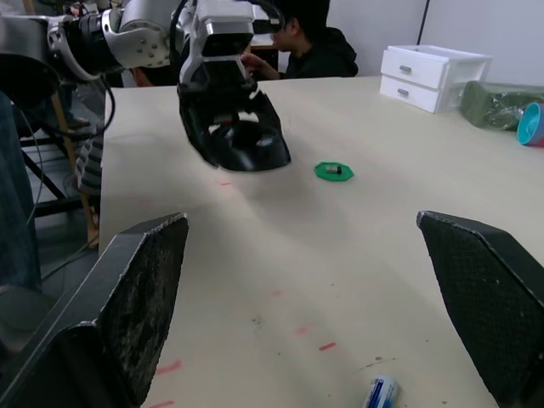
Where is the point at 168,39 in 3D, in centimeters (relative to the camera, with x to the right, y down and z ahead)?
(-10.4, -16.3, 33.6)

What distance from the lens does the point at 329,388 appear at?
0.192 meters

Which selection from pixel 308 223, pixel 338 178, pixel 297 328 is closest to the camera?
pixel 297 328

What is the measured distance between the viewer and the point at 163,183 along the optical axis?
383 mm

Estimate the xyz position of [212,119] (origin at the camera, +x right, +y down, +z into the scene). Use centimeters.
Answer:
(-5.4, -7.3, 30.4)

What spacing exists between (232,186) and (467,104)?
1.876 feet

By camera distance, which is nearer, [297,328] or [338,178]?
[297,328]

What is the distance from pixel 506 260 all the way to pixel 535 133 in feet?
2.102

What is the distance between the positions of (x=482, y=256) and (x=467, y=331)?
0.020 metres

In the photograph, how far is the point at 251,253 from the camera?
0.943 feet

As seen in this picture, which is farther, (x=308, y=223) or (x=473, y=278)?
(x=308, y=223)

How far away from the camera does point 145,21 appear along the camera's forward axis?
1.071 ft

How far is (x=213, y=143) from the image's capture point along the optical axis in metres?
0.287

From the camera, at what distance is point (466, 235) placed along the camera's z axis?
7.8cm

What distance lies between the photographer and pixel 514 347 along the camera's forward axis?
2.47 inches

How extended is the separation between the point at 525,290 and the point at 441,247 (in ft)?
0.098

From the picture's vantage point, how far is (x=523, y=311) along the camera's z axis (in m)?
0.061

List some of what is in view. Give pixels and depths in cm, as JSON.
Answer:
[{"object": "green toothed disc", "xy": [332, 172], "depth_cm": 42.2}]
